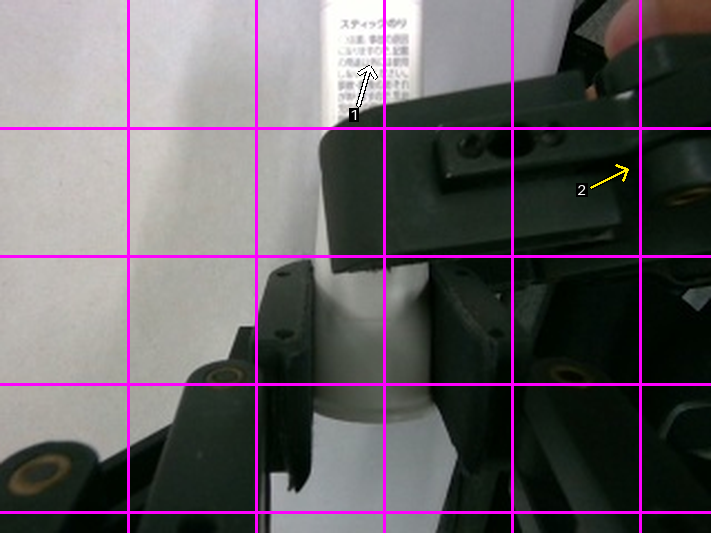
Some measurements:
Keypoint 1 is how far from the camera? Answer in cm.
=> 8.1
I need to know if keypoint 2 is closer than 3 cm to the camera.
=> No
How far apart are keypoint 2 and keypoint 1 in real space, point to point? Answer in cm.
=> 4.2
